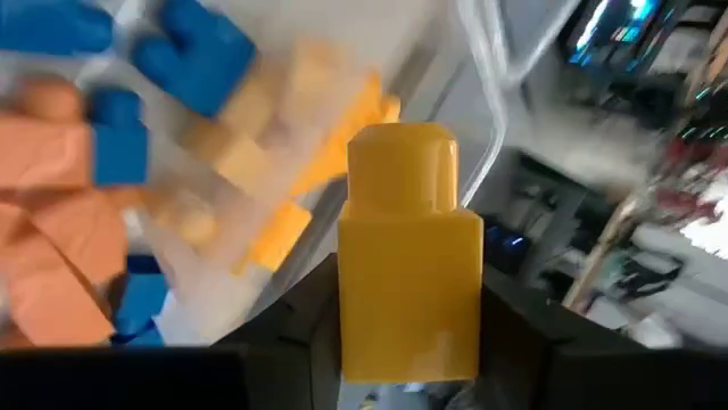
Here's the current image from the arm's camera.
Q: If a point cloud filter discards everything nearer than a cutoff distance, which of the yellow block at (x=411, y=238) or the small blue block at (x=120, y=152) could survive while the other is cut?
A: The small blue block.
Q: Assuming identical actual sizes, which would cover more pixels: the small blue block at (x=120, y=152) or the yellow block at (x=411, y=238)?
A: The yellow block.
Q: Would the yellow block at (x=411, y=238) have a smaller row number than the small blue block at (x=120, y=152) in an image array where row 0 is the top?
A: No.
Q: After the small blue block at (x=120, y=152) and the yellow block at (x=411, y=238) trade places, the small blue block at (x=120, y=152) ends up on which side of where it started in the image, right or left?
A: Right.
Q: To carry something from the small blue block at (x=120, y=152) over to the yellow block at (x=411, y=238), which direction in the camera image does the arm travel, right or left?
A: Right.
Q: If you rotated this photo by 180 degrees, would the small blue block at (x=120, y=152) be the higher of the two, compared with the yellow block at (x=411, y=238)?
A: No.
